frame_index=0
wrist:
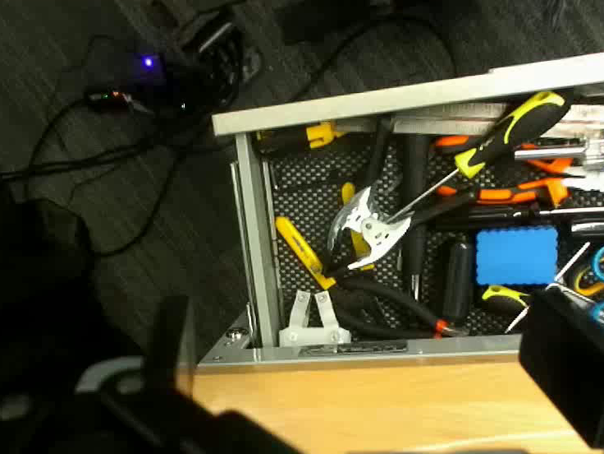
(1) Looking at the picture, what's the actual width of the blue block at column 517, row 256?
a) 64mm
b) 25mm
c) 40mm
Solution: a
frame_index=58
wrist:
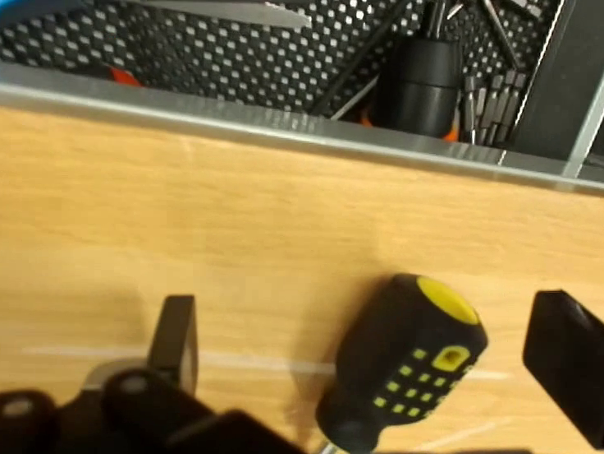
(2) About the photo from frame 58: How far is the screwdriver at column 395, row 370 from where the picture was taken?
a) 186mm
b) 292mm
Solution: a
